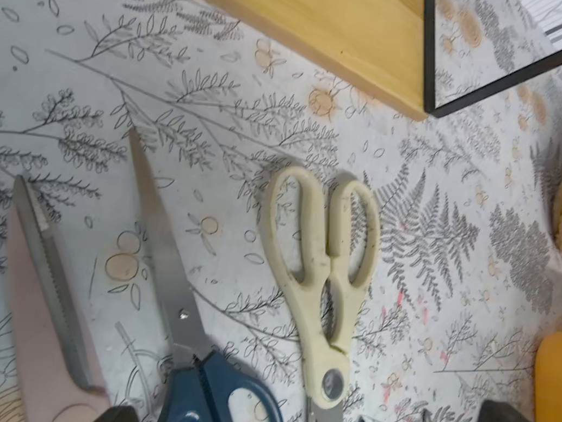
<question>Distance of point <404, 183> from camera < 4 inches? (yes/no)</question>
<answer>No</answer>
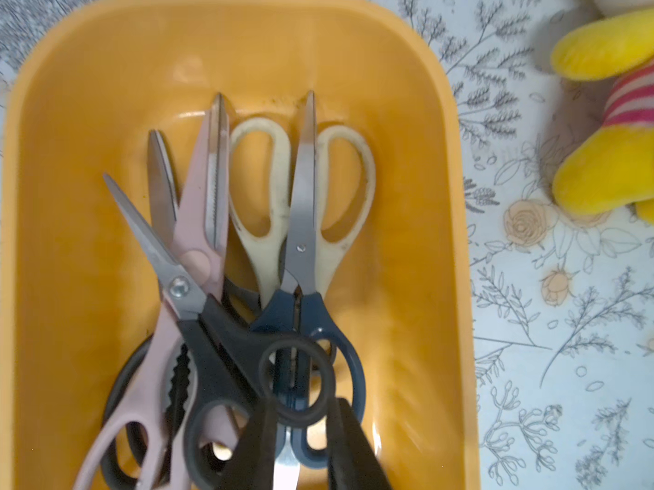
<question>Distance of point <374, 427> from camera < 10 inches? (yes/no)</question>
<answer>Yes</answer>
